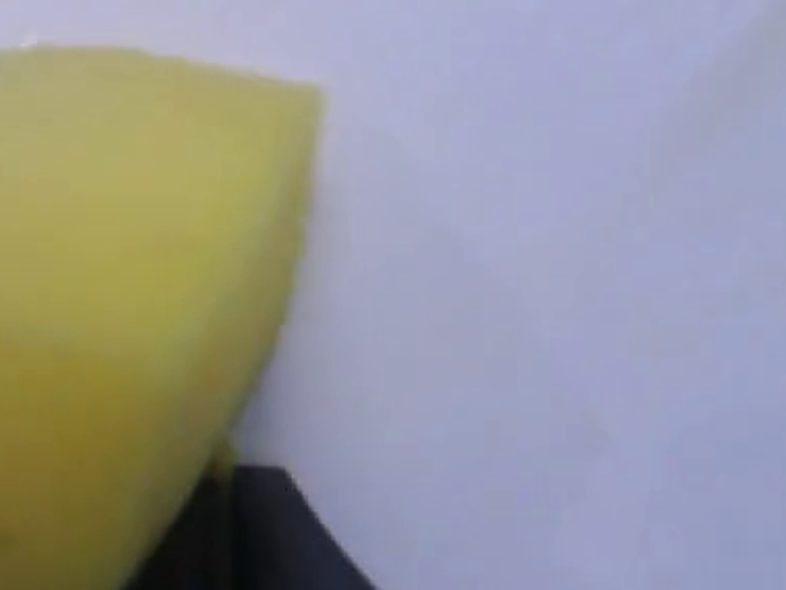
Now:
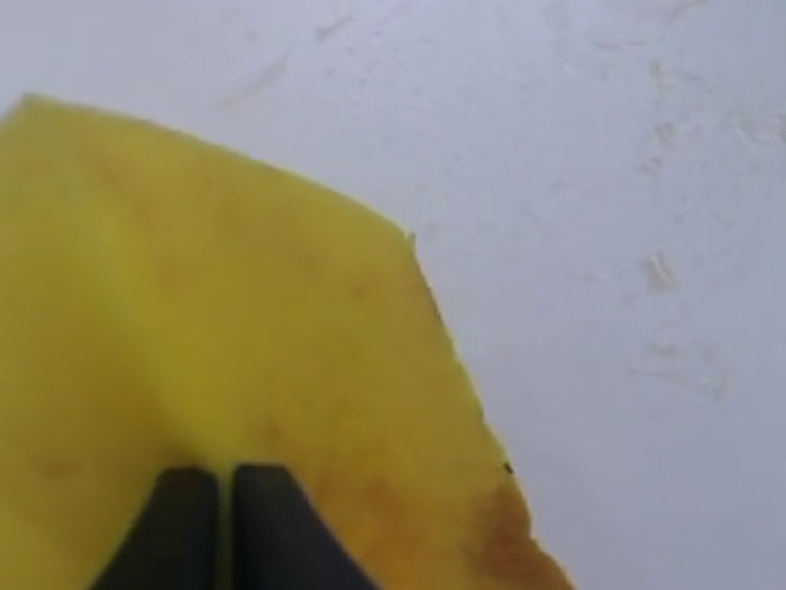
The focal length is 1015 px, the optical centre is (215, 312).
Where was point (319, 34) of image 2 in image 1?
out of view
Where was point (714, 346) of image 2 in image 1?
out of view
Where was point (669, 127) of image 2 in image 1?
out of view
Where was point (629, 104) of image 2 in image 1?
out of view
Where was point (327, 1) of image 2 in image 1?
out of view
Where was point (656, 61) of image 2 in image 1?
out of view
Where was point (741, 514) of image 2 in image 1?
out of view
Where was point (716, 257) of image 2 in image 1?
out of view
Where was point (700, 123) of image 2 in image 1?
out of view
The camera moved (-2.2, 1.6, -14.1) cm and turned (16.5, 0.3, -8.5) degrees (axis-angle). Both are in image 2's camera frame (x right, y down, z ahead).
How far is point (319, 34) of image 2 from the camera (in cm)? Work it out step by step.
Same point in image 1: out of view, so can't triangulate
Depth ≈ 27.5 cm
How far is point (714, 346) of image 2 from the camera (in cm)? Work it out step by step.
Same point in image 1: out of view, so can't triangulate
Depth ≈ 24.4 cm
